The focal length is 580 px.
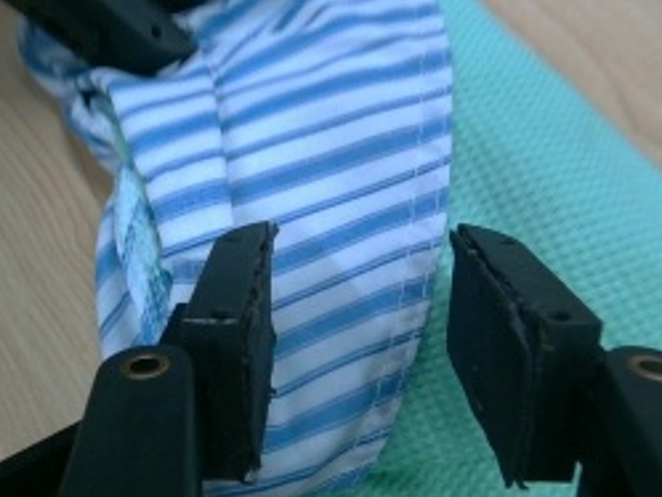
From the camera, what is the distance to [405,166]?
0.395 feet

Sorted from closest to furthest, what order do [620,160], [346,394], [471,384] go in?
[471,384] → [346,394] → [620,160]

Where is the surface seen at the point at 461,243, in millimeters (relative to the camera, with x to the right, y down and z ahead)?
(21, -1, 93)

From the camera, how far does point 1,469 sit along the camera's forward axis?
60mm

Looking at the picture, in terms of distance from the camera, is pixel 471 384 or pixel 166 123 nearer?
pixel 471 384

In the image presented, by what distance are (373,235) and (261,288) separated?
3.8 centimetres

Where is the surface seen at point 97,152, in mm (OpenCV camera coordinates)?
(-53, -22, 130)

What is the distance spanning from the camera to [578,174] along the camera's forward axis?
12.5cm

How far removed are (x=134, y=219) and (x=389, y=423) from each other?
0.063 metres

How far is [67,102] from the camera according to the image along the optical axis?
14.1cm

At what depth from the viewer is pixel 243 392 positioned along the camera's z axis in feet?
0.229

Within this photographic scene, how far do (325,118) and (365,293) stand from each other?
3.9cm

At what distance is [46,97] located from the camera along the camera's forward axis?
151 millimetres

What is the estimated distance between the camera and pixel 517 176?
0.121 metres

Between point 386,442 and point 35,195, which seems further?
point 35,195

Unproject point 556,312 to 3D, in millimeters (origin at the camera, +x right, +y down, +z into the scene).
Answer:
(27, 8, 71)

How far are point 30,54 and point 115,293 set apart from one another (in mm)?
80

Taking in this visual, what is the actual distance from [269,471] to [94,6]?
3.86 inches

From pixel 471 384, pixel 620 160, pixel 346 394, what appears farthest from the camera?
pixel 620 160

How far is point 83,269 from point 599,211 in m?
0.115

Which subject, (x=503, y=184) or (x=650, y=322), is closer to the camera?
(x=650, y=322)

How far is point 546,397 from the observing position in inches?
2.77

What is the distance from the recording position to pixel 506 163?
0.124 metres
